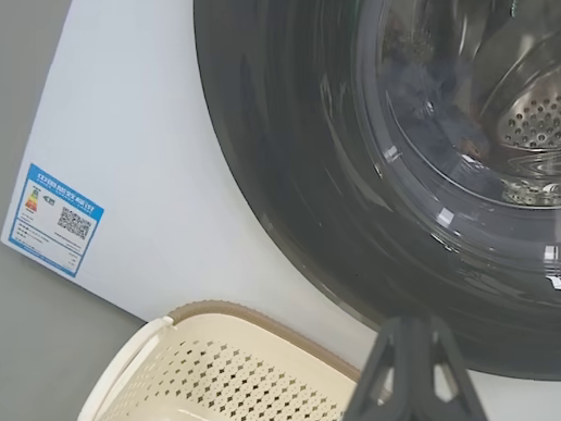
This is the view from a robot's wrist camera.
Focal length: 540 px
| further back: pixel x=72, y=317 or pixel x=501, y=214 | pixel x=72, y=317 |
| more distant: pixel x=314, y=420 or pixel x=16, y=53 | pixel x=16, y=53 |
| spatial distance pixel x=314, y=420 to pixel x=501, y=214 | 27.1 centimeters |
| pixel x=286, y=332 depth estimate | 47.2 centimeters |
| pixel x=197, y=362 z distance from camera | 50.2 centimeters |
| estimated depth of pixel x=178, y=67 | 39.9 centimeters |
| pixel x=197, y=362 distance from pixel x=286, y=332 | 8.7 centimeters |
